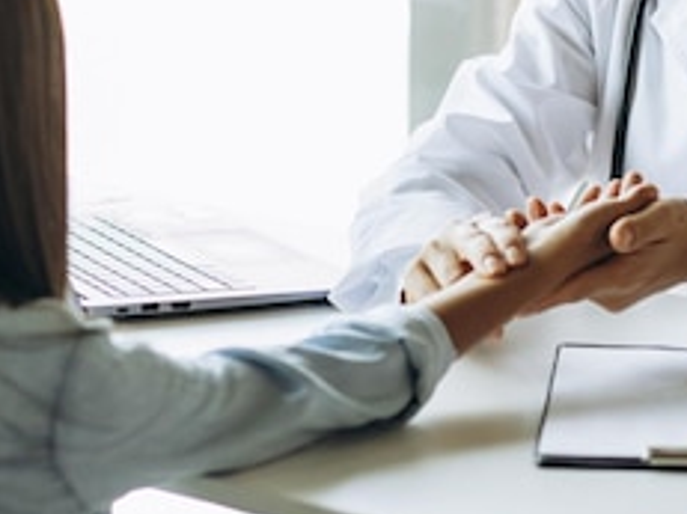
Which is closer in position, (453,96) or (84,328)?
(84,328)

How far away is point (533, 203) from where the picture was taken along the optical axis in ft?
6.46

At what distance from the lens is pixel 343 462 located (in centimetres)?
158

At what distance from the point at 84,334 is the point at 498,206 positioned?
83 cm

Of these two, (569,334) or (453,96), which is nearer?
(569,334)

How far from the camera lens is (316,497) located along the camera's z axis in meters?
1.51

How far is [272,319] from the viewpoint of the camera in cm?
197

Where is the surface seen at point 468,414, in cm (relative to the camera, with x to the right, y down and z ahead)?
(8, 10, 170)

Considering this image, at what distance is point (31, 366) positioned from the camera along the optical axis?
4.55 feet

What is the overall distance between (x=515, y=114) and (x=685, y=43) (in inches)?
6.5

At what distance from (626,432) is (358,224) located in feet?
1.65

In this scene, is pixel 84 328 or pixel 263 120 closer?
pixel 84 328

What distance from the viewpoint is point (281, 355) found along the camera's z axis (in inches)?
61.8

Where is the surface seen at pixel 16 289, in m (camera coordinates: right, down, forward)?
(-0.17, 0.02, 1.40)

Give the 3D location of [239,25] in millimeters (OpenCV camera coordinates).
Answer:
(-131, -291, 3263)

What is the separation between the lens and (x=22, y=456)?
139 centimetres

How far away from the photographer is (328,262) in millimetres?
2125

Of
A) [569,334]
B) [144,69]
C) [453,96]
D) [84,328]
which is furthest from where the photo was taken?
[144,69]

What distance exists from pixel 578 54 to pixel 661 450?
2.49 ft

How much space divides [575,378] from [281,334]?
25 cm

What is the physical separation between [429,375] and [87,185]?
0.83 meters

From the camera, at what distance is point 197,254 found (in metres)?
2.12

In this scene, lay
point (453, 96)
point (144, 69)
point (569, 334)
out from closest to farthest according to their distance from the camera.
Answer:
point (569, 334), point (453, 96), point (144, 69)
